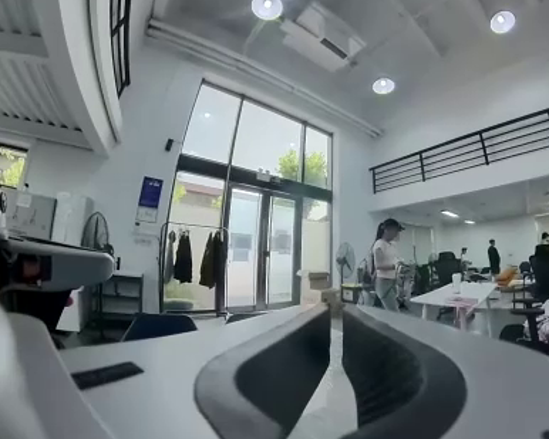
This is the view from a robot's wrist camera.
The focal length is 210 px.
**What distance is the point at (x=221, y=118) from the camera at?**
4.05 m

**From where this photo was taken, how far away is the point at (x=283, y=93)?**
4.35 m

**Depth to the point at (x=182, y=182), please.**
3.67 m

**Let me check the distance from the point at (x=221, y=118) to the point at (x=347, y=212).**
3.45 m

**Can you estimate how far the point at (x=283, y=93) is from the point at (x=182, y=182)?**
2.83 m

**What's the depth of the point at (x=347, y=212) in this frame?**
4.89 m

